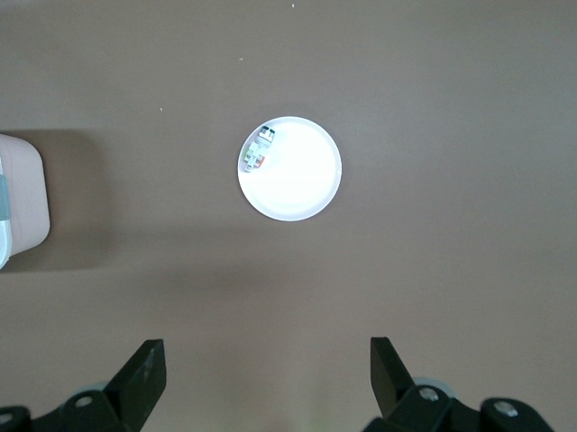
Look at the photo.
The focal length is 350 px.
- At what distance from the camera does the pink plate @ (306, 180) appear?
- The camera is 0.636 meters from the pink plate @ (306, 180).
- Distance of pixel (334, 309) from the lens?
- 0.670 meters from the camera.
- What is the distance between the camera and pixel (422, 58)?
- Close to 0.618 meters.
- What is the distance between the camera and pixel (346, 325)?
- Approximately 0.675 meters.
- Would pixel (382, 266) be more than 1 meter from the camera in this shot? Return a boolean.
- False
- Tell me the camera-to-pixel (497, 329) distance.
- Roughly 0.682 meters from the viewpoint.
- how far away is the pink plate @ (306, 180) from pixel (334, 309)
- Somewhere around 0.252 meters.
